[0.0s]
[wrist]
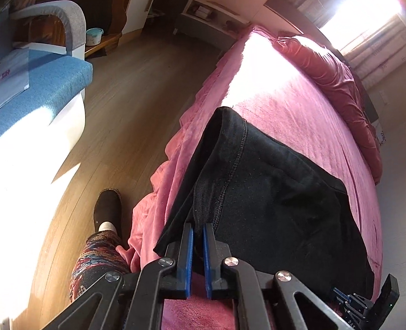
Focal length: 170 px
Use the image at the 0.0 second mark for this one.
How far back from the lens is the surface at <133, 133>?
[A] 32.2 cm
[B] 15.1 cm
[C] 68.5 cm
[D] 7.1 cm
C
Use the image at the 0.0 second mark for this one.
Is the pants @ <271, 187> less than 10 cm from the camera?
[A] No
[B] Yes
A
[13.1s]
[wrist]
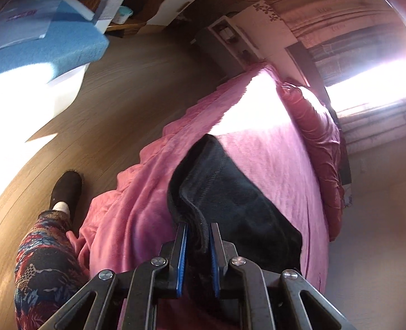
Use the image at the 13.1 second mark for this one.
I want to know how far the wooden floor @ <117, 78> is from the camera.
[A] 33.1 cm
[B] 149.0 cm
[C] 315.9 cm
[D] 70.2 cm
D
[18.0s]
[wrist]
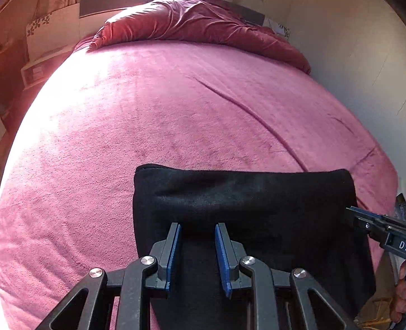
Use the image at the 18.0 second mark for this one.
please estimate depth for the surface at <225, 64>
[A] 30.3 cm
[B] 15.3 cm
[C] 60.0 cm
C
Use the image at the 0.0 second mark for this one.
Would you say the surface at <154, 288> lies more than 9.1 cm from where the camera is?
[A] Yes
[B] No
B
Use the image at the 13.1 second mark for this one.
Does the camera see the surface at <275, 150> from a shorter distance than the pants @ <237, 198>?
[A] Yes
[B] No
B
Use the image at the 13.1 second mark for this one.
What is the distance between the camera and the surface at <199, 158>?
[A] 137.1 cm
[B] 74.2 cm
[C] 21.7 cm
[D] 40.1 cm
C
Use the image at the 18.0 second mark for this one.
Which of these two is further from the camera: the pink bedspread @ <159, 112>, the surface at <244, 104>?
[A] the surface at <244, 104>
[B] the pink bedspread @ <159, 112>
A
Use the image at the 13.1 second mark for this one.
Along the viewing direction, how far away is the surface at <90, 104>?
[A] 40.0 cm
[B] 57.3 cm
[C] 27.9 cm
B
